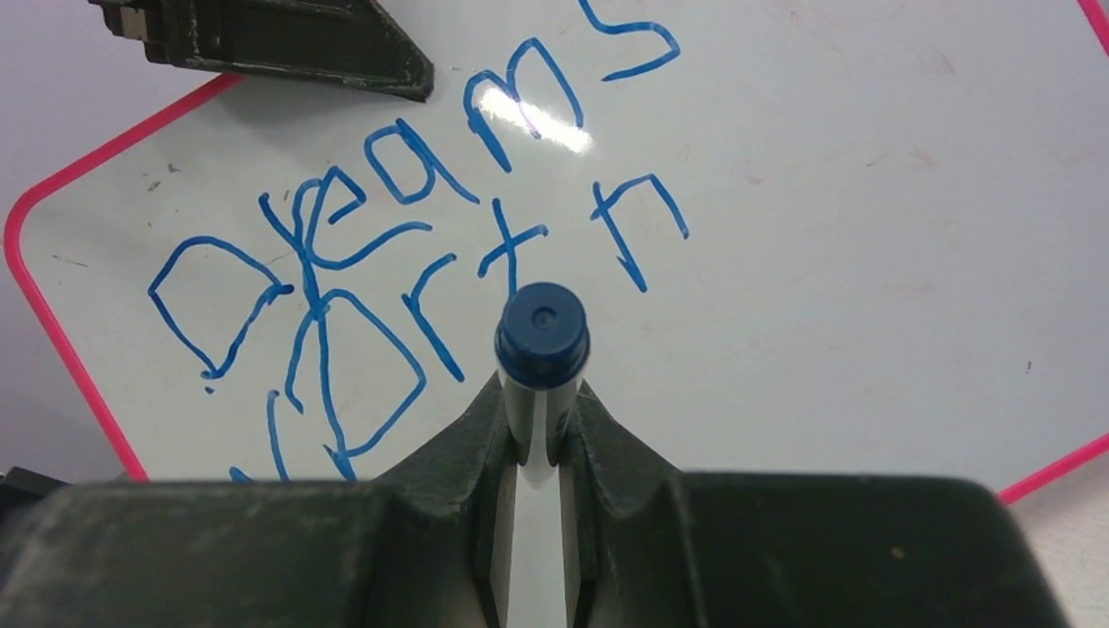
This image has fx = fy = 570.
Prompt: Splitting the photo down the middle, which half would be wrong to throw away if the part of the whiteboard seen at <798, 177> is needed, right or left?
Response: Right.

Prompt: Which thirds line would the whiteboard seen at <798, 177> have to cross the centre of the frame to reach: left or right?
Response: Left.

